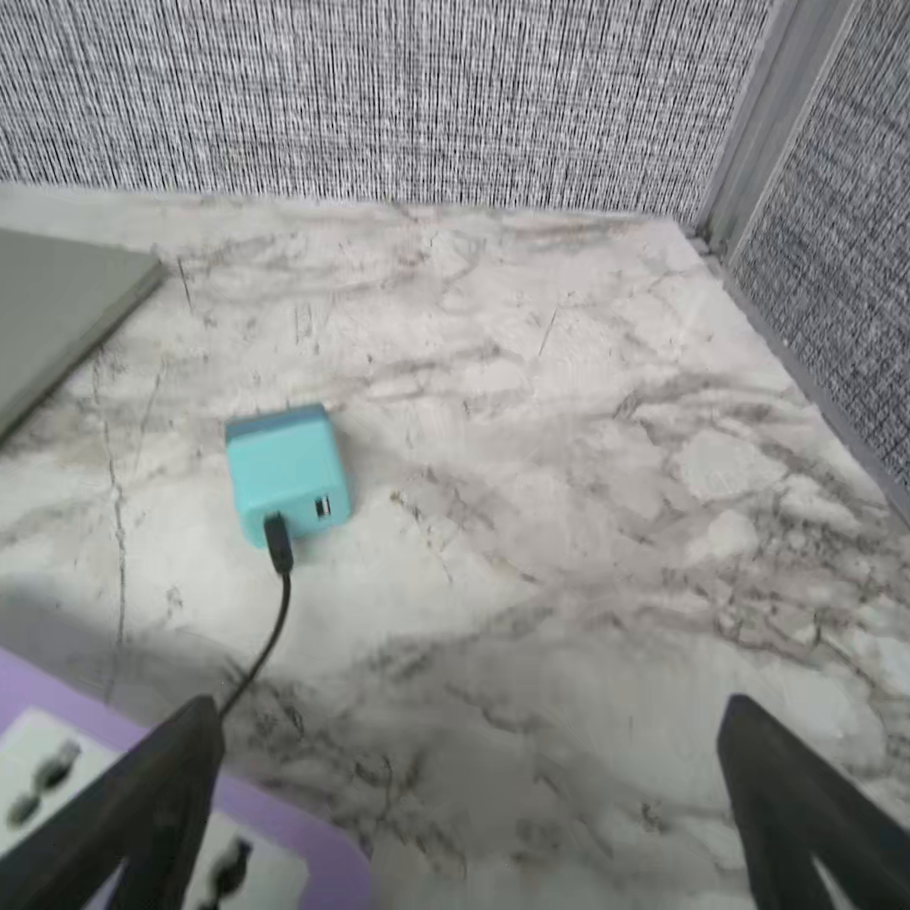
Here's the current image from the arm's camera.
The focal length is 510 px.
The span of the teal charger at (287, 474) from edge to edge is 40 millimeters.
Between the teal charger at (287, 474) and the purple power strip at (0, 757), the distance is 100 millimeters.
The teal charger at (287, 474) lies at roughly 188 millimeters from the camera.
The distance between the lens and the purple power strip at (0, 757) is 124 millimeters.
